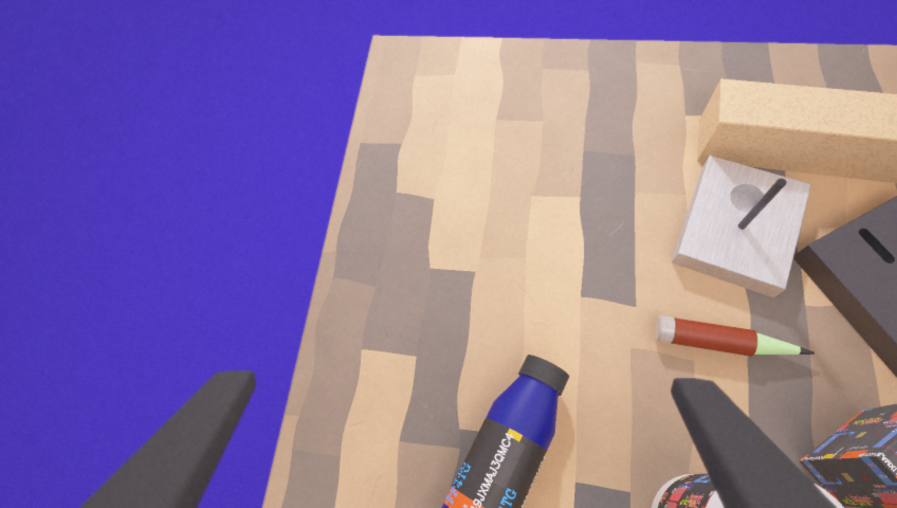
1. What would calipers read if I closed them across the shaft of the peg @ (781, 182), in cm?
0.5
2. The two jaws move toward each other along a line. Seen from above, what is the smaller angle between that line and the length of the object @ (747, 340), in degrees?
10
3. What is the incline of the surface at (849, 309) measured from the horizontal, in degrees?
90
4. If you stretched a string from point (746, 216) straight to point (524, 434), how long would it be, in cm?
20.7
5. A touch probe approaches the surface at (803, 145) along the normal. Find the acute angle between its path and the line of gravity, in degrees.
90
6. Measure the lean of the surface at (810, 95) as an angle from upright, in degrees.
90
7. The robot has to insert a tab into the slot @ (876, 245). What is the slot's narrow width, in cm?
0.7
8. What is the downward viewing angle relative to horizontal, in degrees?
67
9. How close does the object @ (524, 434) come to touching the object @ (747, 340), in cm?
6.7
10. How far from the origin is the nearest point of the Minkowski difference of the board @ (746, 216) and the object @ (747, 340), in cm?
3.1
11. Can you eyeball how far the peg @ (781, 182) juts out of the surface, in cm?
6.0
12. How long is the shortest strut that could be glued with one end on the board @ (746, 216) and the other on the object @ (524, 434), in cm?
11.6
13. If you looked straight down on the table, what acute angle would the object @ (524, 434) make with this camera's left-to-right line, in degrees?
62
